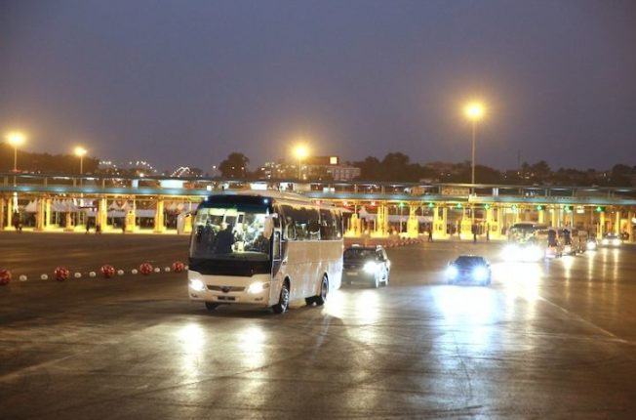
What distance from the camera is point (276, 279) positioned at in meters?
21.0

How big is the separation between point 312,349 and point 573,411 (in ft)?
19.2

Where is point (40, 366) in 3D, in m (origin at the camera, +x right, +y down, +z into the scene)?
(-3.99, 2.25, 12.86)

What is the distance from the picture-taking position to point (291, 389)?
1151cm

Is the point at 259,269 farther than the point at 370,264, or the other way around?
the point at 370,264

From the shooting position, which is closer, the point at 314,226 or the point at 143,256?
the point at 314,226

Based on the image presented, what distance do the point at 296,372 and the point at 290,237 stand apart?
938 cm

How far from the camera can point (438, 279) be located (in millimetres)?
36594

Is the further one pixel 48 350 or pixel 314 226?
pixel 314 226

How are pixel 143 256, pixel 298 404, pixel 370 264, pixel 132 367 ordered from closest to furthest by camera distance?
pixel 298 404, pixel 132 367, pixel 370 264, pixel 143 256

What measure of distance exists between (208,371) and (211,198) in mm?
9692

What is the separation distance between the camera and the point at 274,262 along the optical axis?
20812 mm

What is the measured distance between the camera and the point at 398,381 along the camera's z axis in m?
12.3

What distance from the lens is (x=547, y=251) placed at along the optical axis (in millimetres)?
69062

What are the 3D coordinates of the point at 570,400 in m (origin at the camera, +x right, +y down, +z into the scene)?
(3.13, 2.37, 11.12)

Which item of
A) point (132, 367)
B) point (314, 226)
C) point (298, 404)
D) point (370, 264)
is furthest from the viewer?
point (370, 264)

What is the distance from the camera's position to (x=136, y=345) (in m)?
15.3

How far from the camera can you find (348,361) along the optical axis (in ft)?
46.0

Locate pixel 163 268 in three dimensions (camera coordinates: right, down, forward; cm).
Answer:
(-695, 261, 4022)

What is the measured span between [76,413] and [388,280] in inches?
1019

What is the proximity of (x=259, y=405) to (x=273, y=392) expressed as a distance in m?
0.91

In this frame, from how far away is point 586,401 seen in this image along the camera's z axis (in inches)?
436

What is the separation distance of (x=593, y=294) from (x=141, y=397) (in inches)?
904
